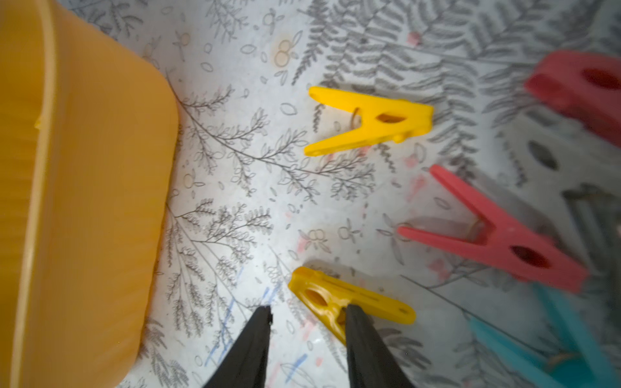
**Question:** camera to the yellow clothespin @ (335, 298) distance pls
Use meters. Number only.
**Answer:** 0.100

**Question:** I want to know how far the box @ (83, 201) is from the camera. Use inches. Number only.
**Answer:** 3.9

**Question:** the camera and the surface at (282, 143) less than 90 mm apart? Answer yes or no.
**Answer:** No

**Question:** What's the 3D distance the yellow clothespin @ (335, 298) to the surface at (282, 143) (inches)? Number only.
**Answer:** 3.1

